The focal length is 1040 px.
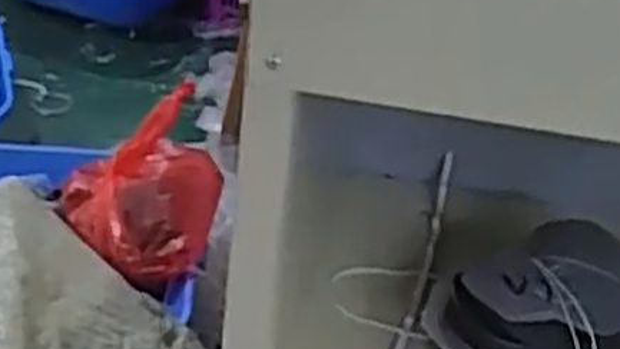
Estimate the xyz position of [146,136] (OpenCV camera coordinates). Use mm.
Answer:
(-226, -54, 1462)

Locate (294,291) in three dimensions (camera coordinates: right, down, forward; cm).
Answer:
(-0.9, 6.6, 60.0)

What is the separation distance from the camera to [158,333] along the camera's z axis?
3.124 feet

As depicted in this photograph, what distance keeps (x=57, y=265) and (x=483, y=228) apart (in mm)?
430

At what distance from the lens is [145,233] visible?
1.434 meters

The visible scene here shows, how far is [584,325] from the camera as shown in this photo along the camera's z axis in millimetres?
526

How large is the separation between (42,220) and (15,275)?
0.075 meters

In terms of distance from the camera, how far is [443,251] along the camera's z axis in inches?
25.70

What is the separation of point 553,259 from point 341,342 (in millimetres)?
126

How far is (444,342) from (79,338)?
1.564 ft

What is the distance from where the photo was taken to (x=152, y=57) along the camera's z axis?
239.3 centimetres

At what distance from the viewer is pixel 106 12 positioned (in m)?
2.301

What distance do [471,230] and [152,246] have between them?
834 millimetres

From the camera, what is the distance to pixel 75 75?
2155mm

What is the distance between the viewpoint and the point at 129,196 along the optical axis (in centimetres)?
143.9

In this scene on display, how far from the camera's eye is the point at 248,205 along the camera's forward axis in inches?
17.30

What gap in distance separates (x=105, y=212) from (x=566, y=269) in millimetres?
1011

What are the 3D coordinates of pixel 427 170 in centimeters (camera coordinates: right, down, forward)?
(8.0, -0.3, 70.1)
